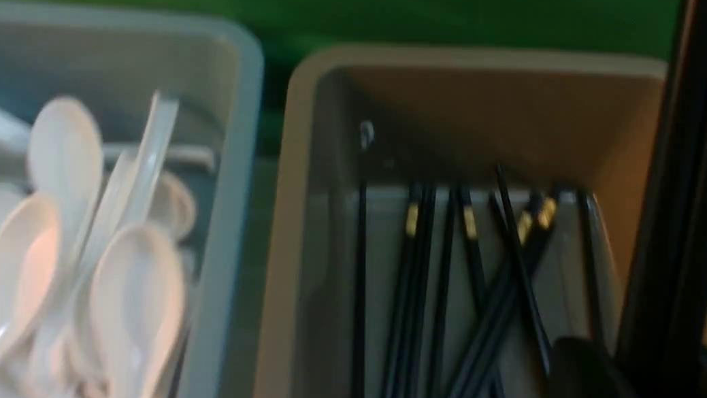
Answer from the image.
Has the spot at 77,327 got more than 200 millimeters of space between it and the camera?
yes
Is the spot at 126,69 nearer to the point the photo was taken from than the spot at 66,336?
no
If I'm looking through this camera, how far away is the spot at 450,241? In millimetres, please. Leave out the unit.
349
